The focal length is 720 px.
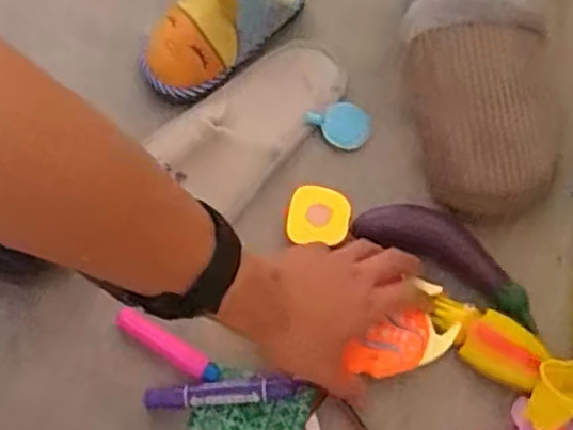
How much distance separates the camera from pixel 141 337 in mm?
559

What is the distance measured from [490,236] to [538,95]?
4.65 inches

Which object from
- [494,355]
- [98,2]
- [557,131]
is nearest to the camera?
[494,355]

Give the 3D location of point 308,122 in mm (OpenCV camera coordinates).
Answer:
(20, -80, 626)

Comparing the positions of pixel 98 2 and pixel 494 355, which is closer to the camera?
pixel 494 355

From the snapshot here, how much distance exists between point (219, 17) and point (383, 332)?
305 millimetres

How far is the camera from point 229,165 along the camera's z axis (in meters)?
0.59

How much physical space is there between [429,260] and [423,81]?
14.4cm

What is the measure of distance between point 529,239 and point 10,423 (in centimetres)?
43.1

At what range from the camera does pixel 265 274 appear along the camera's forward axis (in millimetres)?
441

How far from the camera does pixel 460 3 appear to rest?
1.907 feet

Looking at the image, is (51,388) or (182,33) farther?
(182,33)

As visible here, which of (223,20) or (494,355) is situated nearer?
(494,355)

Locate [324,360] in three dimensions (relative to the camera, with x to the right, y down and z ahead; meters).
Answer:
(0.026, 0.098, 0.480)

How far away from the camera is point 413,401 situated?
536 millimetres

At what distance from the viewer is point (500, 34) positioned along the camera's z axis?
22.42 inches

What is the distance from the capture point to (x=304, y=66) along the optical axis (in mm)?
655

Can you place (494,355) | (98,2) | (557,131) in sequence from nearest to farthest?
(494,355)
(557,131)
(98,2)

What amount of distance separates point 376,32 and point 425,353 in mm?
347

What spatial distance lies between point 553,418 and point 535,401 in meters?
0.02

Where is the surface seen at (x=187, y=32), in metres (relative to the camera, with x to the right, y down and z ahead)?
(-0.085, -0.156, 0.629)

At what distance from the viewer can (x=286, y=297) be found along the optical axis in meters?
0.44

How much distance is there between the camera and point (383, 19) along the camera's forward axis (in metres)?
0.72
